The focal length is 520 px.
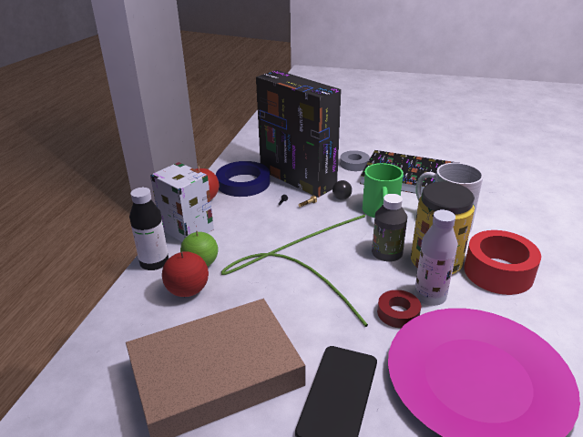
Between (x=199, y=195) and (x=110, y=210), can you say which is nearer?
(x=199, y=195)

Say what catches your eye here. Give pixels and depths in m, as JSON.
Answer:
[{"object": "mug", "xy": [380, 188], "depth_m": 0.965}, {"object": "bottle", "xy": [148, 230], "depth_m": 0.836}]

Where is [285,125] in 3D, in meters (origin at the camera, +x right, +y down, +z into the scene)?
(-0.012, -0.188, 1.049)

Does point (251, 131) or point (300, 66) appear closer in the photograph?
point (251, 131)

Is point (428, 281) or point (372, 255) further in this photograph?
point (372, 255)

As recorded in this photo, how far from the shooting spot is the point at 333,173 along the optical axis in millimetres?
1077

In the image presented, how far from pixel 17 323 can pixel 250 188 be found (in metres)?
1.10

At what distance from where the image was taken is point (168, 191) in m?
0.90

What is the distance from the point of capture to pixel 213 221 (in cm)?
100.1

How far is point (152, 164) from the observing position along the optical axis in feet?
6.62

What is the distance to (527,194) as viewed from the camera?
1071mm

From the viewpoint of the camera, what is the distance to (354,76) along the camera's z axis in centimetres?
171.2

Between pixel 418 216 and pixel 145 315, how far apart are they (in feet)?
1.49

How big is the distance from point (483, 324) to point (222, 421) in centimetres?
38.9

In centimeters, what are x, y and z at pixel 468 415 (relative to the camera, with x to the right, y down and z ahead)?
(21.5, 24.0, 63.2)

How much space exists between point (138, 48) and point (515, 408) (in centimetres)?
164.7

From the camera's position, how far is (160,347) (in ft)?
2.24

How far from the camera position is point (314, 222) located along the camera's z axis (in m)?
0.99
